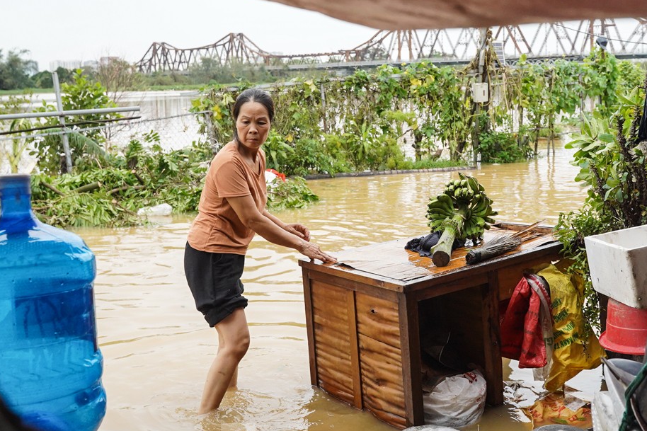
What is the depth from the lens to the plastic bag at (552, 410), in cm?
396.7
